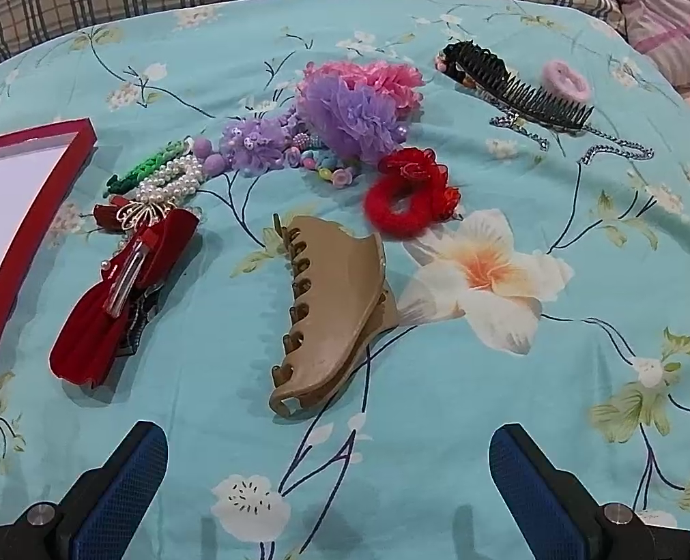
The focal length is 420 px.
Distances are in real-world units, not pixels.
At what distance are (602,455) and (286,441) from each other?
0.143m

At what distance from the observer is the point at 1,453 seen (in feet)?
0.576

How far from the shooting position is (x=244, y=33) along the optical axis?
0.410 m

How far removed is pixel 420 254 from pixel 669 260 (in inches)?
6.95

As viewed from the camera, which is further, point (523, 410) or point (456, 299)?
point (456, 299)

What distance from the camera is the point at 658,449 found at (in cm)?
14.9

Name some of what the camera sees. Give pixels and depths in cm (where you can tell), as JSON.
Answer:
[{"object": "red scrunchie", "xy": [409, 191], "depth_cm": 25.3}, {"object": "chain", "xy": [589, 151]}, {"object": "black comb", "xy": [517, 89], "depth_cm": 33.1}, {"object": "small pink hair tie", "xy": [566, 80]}]

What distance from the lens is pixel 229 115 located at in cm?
35.5

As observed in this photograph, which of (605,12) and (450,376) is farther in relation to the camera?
(605,12)

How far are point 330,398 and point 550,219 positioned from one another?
183 mm

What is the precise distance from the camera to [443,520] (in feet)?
0.464

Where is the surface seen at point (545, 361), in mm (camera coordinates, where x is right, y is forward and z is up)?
(91, 173, -36)

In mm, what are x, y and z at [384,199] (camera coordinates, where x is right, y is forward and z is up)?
(24, 247, 48)

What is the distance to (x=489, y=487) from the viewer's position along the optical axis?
0.146 meters

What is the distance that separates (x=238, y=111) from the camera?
14.00 inches

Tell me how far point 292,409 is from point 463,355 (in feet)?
0.262

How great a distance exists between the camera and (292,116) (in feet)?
1.017
